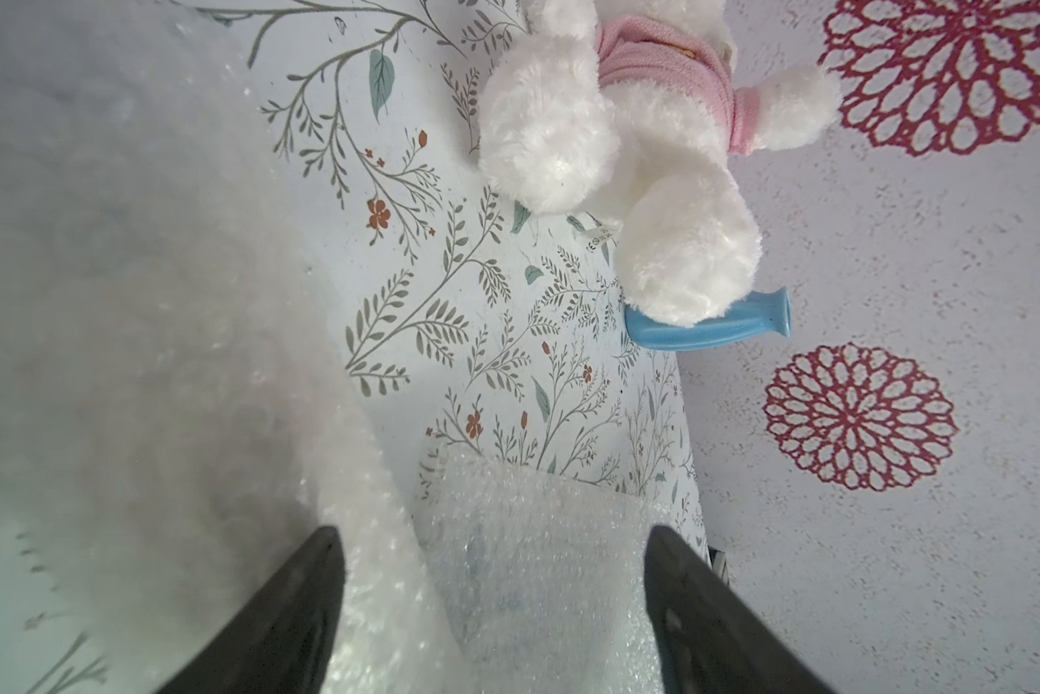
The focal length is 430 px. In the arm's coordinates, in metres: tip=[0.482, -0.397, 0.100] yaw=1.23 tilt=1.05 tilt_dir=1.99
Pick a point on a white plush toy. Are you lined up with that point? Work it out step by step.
White plush toy: at (656, 109)
Going straight down, the gripper lands at: (298, 488)
Gap right in the picture ≈ 0.189 m
Gap up in the picture ≈ 0.198 m
Picture right, in the arm's axes = (cos(yaw), sin(yaw)) = (cos(1.23), sin(1.23)) = (0.334, 0.942)
Picture up, in the arm's axes = (-sin(yaw), cos(yaw)) = (-0.942, 0.334)
Move = gap right * picture right + gap up * picture up = 0.189 * (0.334, 0.942) + 0.198 * (-0.942, 0.334) = (-0.123, 0.244) m
Target = tip + move = (0.482, -0.397) + (-0.123, 0.244) = (0.359, -0.153) m
Length of the move = sqrt((-0.123)^2 + 0.244^2) = 0.273 m
Lined up (within 0.02 m)? 0.273 >= 0.02, so no
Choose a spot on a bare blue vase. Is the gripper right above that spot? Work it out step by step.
Bare blue vase: at (760, 314)
Going straight down, the gripper lands at: (298, 488)
Gap right in the picture ≈ 0.321 m
Gap up in the picture ≈ 0.082 m
Picture right, in the arm's axes = (cos(yaw), sin(yaw)) = (cos(1.23), sin(1.23)) = (0.334, 0.942)
Picture up, in the arm's axes = (-sin(yaw), cos(yaw)) = (-0.942, 0.334)
Move = gap right * picture right + gap up * picture up = 0.321 * (0.334, 0.942) + 0.082 * (-0.942, 0.334) = (0.030, 0.330) m
Target = tip + move = (0.482, -0.397) + (0.030, 0.330) = (0.512, -0.067) m
Length of the move = sqrt(0.030^2 + 0.330^2) = 0.331 m
Lined up (within 0.02 m)? 0.331 >= 0.02, so no
